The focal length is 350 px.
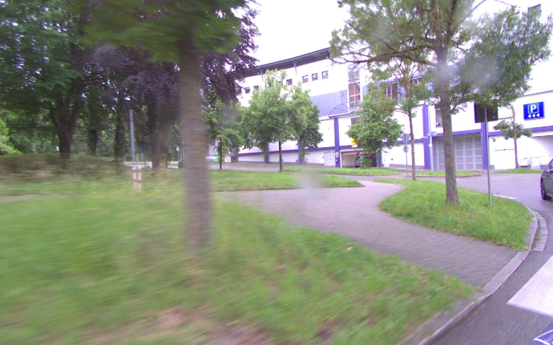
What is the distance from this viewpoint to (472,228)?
753 cm

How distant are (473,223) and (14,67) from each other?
17.3m

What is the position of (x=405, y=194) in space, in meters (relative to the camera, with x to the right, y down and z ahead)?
(4.31, 0.70, 12.02)

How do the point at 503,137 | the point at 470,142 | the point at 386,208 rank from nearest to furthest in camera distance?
the point at 386,208 → the point at 503,137 → the point at 470,142

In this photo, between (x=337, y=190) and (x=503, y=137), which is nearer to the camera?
(x=337, y=190)

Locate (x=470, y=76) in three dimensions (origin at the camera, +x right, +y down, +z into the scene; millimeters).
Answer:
(4731, -2265, 8796)

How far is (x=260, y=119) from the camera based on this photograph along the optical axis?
32958 mm

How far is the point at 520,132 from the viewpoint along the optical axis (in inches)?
1408

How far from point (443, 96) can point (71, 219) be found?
28.6ft

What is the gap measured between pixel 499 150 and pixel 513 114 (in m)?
6.49

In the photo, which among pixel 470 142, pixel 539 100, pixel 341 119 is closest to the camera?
pixel 539 100

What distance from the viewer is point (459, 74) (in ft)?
34.1

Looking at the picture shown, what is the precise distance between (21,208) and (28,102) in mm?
13726

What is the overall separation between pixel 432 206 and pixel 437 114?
1642 inches

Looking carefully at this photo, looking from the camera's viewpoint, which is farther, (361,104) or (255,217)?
(361,104)

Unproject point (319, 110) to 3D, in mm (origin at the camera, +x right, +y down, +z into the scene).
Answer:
(6621, -9154, 54544)

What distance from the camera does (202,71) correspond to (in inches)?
159

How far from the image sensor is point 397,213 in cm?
929

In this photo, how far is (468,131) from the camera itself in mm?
45150

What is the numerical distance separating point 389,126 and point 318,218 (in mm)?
37856

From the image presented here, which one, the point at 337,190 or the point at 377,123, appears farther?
the point at 377,123

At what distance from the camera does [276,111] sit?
31277 millimetres

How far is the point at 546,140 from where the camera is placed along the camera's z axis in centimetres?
3816
